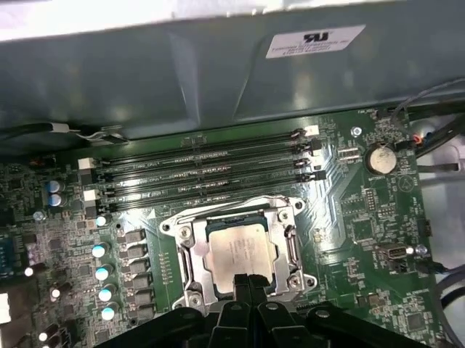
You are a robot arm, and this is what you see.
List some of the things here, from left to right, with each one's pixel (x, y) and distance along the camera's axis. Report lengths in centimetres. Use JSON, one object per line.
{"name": "black cable", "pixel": [16, 132], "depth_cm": 13.7}
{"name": "green motherboard", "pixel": [94, 216], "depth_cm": 17.8}
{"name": "silver cpu processor", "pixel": [216, 243], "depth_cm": 19.4}
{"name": "black cable", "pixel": [404, 104], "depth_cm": 19.0}
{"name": "black cable", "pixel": [436, 293], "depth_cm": 20.1}
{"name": "black cable", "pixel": [439, 137], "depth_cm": 22.5}
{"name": "black cable", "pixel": [448, 167], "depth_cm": 23.4}
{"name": "black cable", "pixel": [453, 278], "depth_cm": 18.6}
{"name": "black cable", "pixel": [461, 267], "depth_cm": 18.2}

